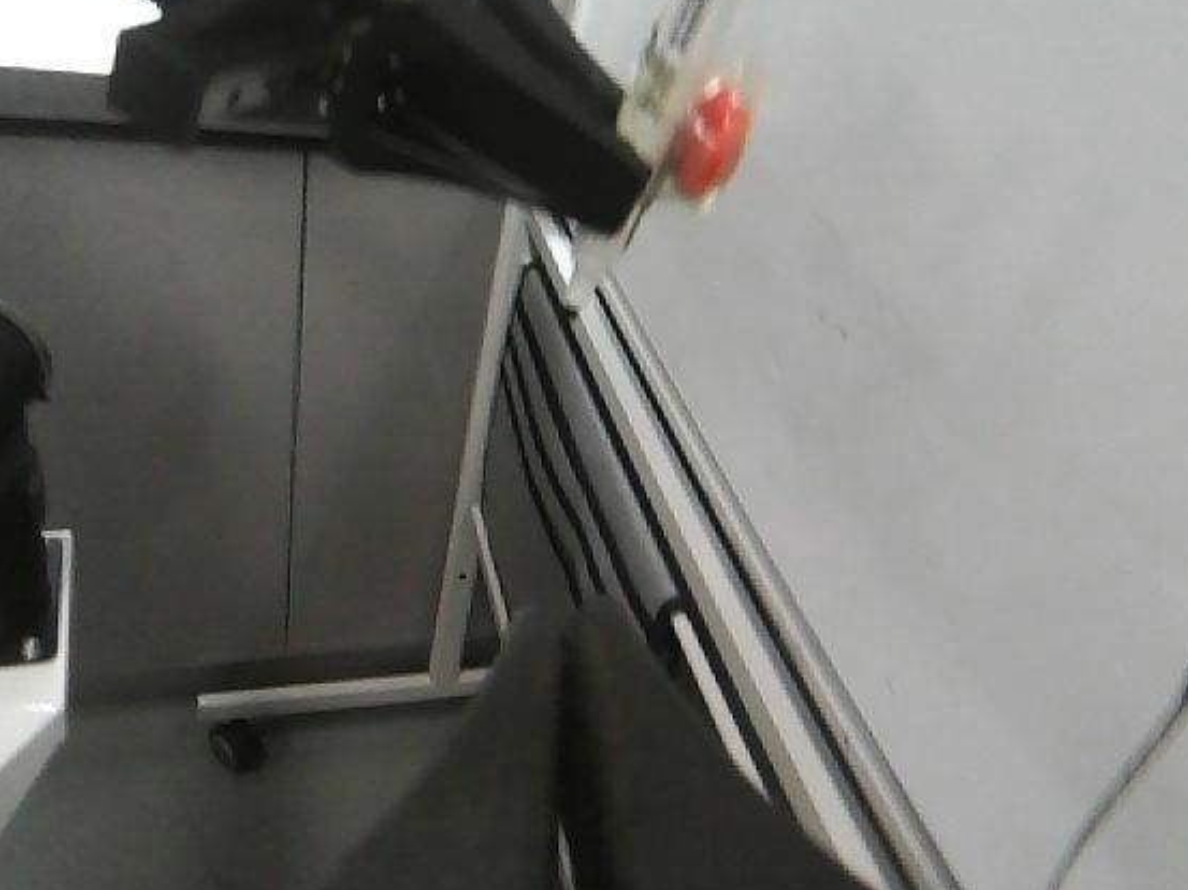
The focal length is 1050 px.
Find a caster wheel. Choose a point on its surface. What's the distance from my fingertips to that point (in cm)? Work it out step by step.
Where the fingertips would meet: pixel (579, 682), depth ≈ 11.7 cm
Caster wheel: pixel (237, 747), depth ≈ 127.1 cm
Ahead = object depth − fingertip depth = 127.1 − 11.7 = 115.4 cm
Right of the fingertips ≈ -40.5 cm
Down from the fingertips ≈ 38.8 cm
Distance = √(ahead² + right² + down²) = √(115.4² + (-40.5)² + 38.8²) = 128.3 cm
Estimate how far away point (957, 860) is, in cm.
36.4
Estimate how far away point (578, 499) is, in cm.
74.3
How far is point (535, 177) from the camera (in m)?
0.247
